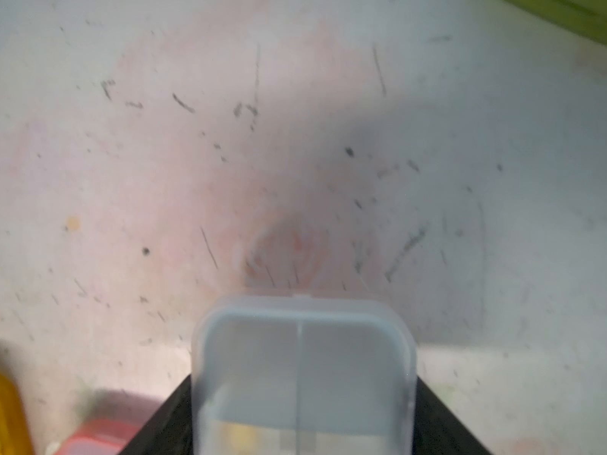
**For the log: distance between point (184,116) and point (466,114)? Measure in centimeters. Number only.**
11.5

**Where along the depth axis is point (302,76), counting from the camera? Measure in centimeters. Number only.**
10.4

**what is distance of point (466,114) to the camera
Measure in centimeters. Number only.**
10.7

**Please estimate how far point (410,294) lies from point (302,76). Measure in centimeters. Number only.**
9.7

**Looking at this photo, what's the depth of point (184,116)? Measure in centimeters. Number only.**
10.4

**From the viewpoint of this shot, is point (486,254) under 5 centimetres away? Answer yes or no.**
no

**Please report the distance between the lens and point (71,214). Measure in centimeters. Number only.**
10.6

